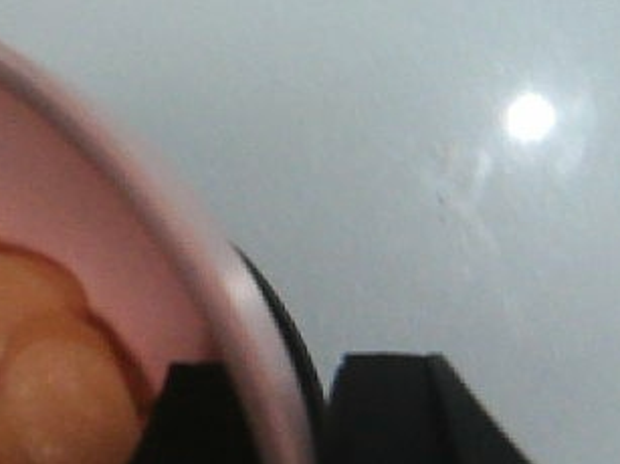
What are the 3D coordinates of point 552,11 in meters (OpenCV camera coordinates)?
(0.088, -0.081, 0.361)

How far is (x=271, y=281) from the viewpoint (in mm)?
338

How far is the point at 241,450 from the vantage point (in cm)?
10.0

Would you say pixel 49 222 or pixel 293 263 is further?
pixel 293 263

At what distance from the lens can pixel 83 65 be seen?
38.9 centimetres

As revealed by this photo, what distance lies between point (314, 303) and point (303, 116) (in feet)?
0.238

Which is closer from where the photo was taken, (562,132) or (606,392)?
(606,392)

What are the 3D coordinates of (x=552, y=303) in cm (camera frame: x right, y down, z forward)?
(7.6, 2.2, 31.9)

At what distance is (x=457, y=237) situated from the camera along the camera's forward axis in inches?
13.11

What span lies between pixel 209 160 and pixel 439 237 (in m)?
0.089

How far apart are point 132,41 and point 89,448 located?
0.883ft

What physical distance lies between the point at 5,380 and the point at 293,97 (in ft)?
0.762

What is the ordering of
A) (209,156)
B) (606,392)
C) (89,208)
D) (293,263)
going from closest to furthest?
(89,208)
(606,392)
(293,263)
(209,156)

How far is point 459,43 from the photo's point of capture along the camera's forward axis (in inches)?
14.26

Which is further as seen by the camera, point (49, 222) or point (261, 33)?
point (261, 33)

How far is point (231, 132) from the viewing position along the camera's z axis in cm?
36.4

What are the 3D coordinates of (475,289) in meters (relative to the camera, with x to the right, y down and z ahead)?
(0.053, 0.018, 0.325)

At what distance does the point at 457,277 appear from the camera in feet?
1.075

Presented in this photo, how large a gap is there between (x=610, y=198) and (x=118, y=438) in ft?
0.745

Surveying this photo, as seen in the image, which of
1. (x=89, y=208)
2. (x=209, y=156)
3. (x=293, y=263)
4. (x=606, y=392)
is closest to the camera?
(x=89, y=208)

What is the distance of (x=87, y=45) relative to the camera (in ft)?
1.289

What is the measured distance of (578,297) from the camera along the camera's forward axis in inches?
12.54
